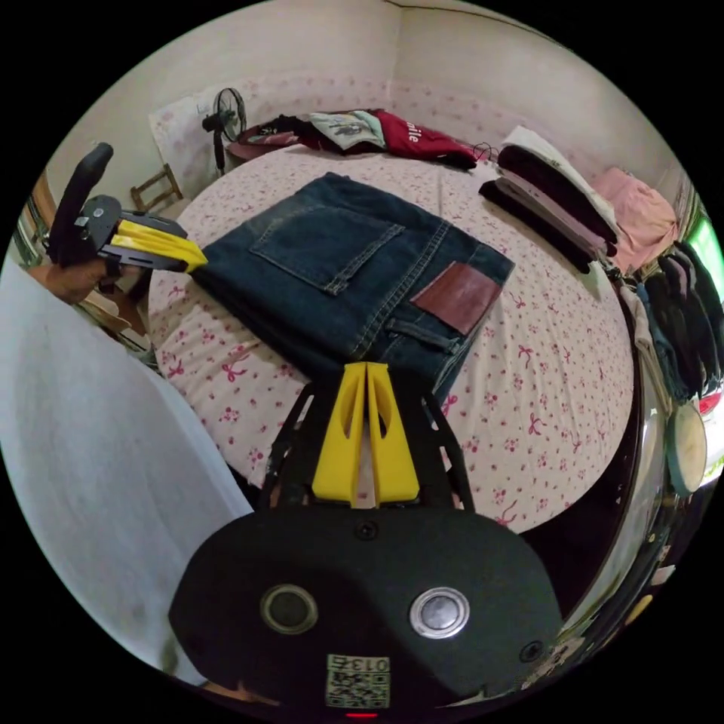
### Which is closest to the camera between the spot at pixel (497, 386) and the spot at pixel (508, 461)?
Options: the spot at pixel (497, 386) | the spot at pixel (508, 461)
the spot at pixel (508, 461)

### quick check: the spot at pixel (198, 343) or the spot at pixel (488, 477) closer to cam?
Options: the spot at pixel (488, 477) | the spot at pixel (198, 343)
the spot at pixel (488, 477)

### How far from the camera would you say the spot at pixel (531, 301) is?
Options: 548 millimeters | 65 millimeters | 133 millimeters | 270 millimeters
270 millimeters

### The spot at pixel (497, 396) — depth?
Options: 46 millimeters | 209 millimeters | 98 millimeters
209 millimeters

